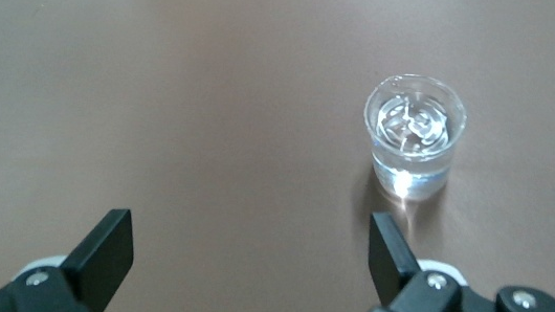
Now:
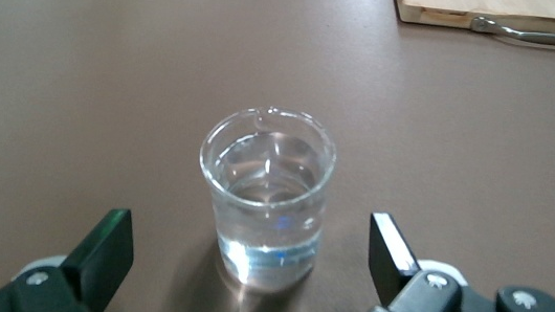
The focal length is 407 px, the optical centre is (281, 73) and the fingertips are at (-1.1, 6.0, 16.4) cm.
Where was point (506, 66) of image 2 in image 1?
out of view
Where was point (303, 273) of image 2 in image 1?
[442, 184]
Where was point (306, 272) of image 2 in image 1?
[444, 184]
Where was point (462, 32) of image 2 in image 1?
out of view
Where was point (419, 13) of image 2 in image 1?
out of view
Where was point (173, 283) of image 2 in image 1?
[353, 205]
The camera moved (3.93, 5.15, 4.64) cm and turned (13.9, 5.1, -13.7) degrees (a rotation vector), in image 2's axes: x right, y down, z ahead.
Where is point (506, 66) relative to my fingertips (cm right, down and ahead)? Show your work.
Same point in image 1: out of view, so can't triangulate
Estimated depth ≈ 30.6 cm
Right of the camera ≈ 17.1 cm
Down from the camera ≈ -0.5 cm
Offset = (right, down, depth) − fingertips = (17.1, -0.5, 30.6) − (-1.1, 6.0, 16.4) = (18.2, -6.5, 14.2) cm
Would closing now pinch that exact spot? no
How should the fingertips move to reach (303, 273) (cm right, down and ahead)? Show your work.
Same point in image 1: (442, 184)
Lens distortion: small
Without the rotation = (442, 184) rotated by (-13.9, -5.1, 13.7) degrees = (372, 329)
Disparity in x = 372 − 303 = 69 px
Pixels from centre = 372 − 281 = 91 px
Depth = (focal length × move right − pixels from centre × move ahead) ÷ disparity = (407 × 3.93 − 91 × 4.64) ÷ 69 = (1599.51 − 422.24) ÷ 69 = 1177.27 ÷ 69 = 17.1 cm
Right of the camera = (x − centre x) × depth ÷ focal length = (303 − 281) × 17.1 ÷ 407 = 0.9 cm
Down from the camera = (y − centre y) × depth ÷ focal length = (273 − 73) × 17.1 ÷ 407 = 8.4 cm
Offset = (right, down, depth) − fingertips = (0.9, 8.4, 17.1) − (-1.1, 6.0, 16.4) = (2.0, 2.4, 0.7) cm
Would closing now pinch that exact spot? no
